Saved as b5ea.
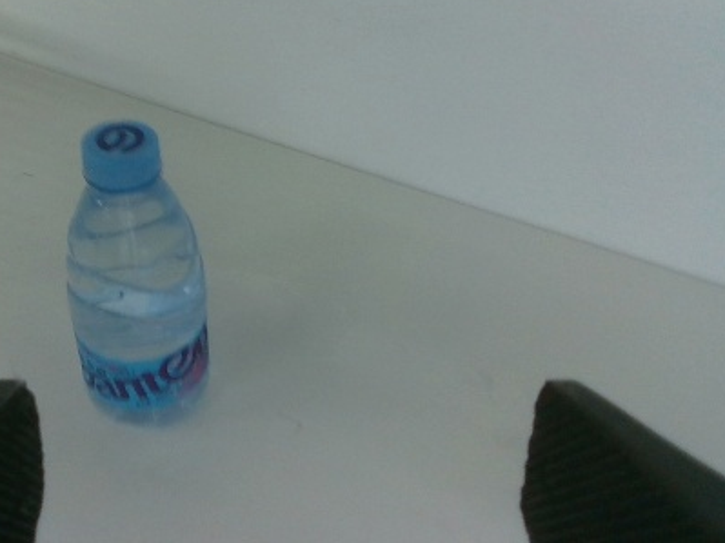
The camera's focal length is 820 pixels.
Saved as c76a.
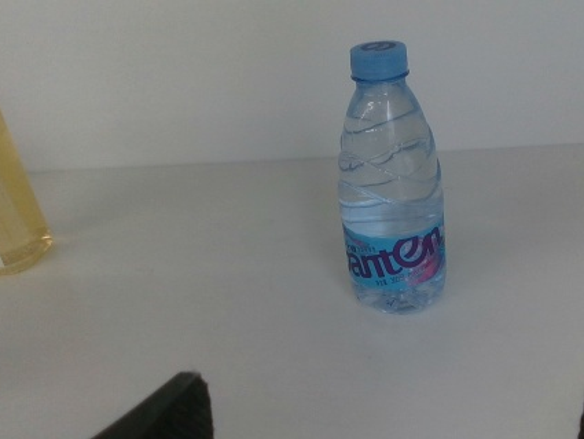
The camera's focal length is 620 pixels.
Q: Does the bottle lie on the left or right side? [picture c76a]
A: Right.
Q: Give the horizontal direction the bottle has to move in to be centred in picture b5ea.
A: Right.
